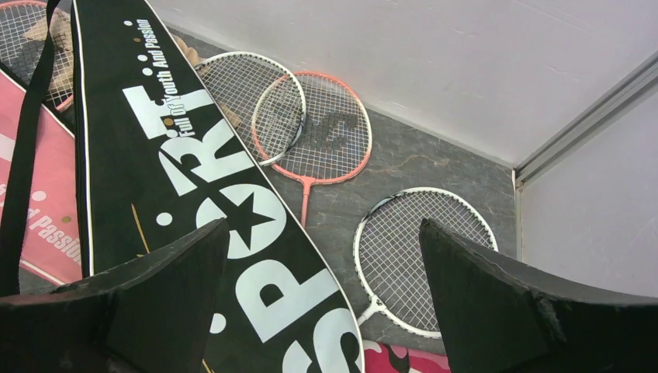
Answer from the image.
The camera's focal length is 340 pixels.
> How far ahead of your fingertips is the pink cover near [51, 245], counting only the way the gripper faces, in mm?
87 mm or so.
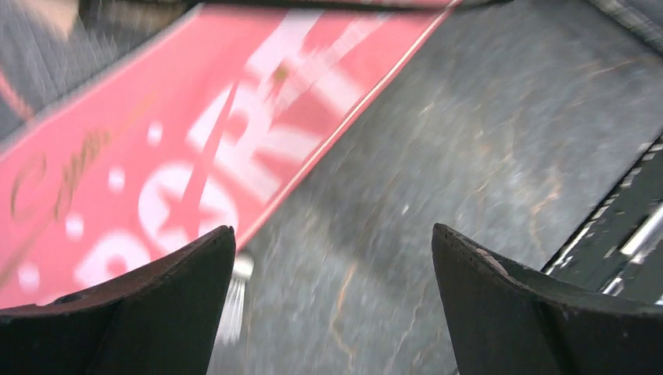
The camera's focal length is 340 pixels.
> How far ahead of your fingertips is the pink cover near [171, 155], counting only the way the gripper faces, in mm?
153 mm or so.
